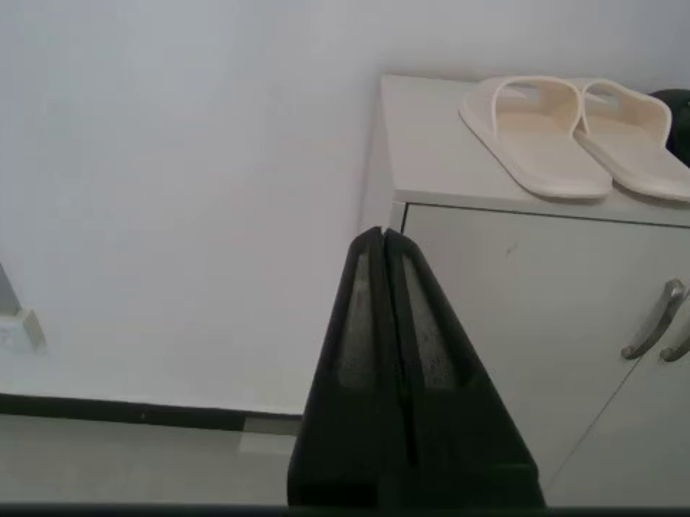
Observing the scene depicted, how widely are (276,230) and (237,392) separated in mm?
363

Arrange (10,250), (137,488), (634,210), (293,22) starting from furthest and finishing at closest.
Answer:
(137,488) → (10,250) → (293,22) → (634,210)

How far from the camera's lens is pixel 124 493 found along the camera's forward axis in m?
0.803

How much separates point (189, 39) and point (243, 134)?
0.384 feet

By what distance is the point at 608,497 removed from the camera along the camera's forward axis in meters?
0.573

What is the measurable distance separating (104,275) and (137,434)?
1.193 ft

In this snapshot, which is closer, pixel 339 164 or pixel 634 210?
pixel 634 210

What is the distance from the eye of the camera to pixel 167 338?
765 millimetres

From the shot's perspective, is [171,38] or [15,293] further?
[15,293]

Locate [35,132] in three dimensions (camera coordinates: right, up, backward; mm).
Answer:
(-380, 154, -566)

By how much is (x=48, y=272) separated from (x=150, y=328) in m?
0.169

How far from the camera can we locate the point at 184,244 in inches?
25.94

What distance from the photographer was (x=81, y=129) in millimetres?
564

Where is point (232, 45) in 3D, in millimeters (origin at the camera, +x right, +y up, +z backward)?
(-126, 237, -517)

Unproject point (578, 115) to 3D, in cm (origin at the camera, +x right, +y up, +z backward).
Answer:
(19.0, 11.7, -37.9)

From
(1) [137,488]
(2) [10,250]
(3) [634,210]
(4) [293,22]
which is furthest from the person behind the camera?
(1) [137,488]

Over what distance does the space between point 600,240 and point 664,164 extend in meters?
0.077

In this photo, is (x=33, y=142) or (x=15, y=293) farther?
(x=15, y=293)

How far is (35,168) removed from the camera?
23.31 inches

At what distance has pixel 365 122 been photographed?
561mm

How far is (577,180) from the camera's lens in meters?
0.318

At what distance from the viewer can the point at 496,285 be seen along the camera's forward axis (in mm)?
360

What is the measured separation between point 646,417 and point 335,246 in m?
0.414
